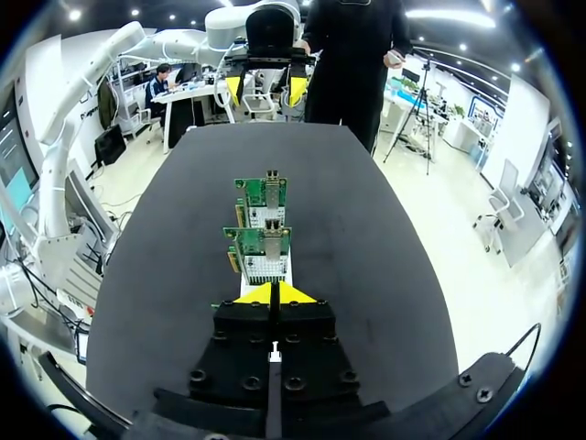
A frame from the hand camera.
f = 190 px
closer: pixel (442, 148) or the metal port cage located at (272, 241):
The metal port cage located at (272, 241).
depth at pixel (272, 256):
203 mm.
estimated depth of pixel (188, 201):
414 mm.
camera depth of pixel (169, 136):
2059 mm.
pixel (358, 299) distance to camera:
266 mm.
